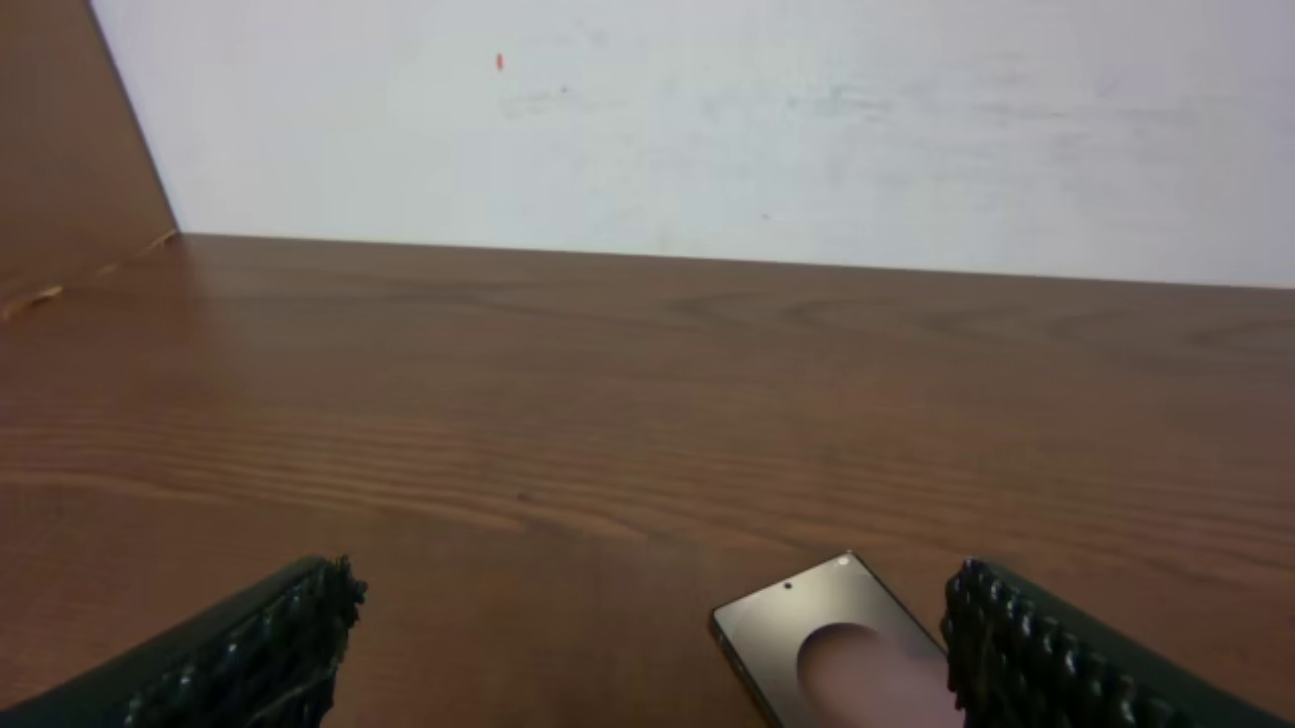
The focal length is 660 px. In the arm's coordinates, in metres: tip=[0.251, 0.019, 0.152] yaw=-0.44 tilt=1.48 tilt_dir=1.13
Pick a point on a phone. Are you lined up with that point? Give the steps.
Phone: pixel (838, 660)
Spot straight below the gripper: below the picture
Gap right in the picture ≈ 0.076 m
Gap up in the picture ≈ 0.093 m
Picture right, in the arm's axes = (cos(yaw), sin(yaw)) = (cos(-0.44), sin(-0.44)) = (0.905, -0.426)
Picture up, in the arm's axes = (-sin(yaw), cos(yaw)) = (0.426, 0.905)
Move = gap right × picture right + gap up × picture up = 0.076 × (0.905, -0.426) + 0.093 × (0.426, 0.905) = (0.108, 0.052) m
New position = tip + move = (0.251, 0.019) + (0.108, 0.052) = (0.359, 0.071) m
Distance to move = √(0.108² + 0.052²) = 0.120 m
Lined up (within 0.02 m)? 0.120 ≥ 0.02, so no
